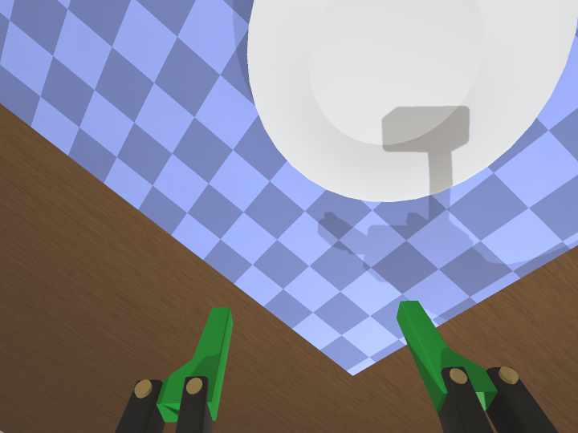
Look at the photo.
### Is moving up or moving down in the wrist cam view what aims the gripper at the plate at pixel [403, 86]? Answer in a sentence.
In the camera picture, the jaws need to travel toward the plate by going up.

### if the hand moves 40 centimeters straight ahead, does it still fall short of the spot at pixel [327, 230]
no

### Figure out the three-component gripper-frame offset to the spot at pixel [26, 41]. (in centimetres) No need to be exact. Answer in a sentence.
The move that takes the tool tip to the spot at pixel [26, 41], in its own frame, is 27 centimeters left, 10 centimeters up and 26 centimeters forward.

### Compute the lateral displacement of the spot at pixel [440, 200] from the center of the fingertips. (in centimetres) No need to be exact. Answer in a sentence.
Measured sideways from the fingers, the position of the spot at pixel [440, 200] is 14 centimeters right.

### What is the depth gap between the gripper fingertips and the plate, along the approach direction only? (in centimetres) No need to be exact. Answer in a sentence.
The axial distance from the jaws to the plate is 18 centimeters.

